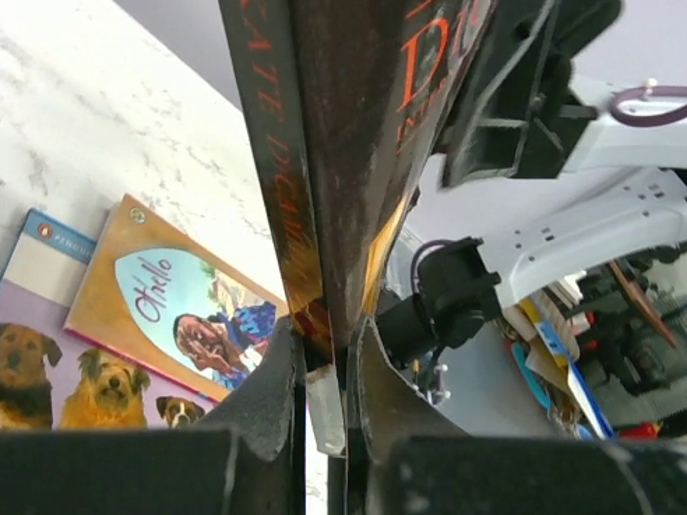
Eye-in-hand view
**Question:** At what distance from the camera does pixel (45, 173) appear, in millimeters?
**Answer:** 390 millimeters.

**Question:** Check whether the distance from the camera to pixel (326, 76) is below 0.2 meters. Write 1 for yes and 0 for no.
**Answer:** 1

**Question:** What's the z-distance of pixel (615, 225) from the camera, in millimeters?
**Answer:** 501 millimeters.

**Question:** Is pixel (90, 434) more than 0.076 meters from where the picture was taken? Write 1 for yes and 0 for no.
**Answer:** 0

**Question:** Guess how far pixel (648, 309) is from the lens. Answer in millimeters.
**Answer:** 3276 millimeters.

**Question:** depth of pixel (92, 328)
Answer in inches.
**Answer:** 13.1 inches.

